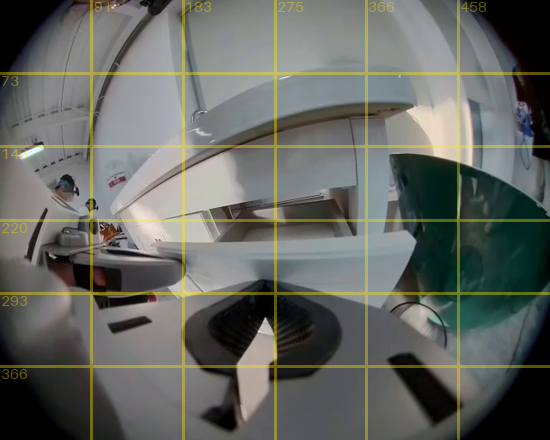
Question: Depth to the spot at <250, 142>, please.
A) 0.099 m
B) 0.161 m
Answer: B) 0.161 m

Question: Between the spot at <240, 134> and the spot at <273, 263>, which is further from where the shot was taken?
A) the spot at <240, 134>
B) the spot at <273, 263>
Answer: A) the spot at <240, 134>

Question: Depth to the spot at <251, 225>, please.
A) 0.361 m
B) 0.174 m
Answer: A) 0.361 m

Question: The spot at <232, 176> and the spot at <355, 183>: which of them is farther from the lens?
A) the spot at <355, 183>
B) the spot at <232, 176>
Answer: B) the spot at <232, 176>

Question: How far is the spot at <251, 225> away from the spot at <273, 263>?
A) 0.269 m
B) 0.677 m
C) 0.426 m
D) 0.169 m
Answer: A) 0.269 m

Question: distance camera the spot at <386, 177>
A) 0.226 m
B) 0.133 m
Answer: B) 0.133 m

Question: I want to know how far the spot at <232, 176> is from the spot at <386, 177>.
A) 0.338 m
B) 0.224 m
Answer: B) 0.224 m

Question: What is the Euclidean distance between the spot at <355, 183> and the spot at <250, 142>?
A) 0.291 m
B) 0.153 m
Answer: B) 0.153 m

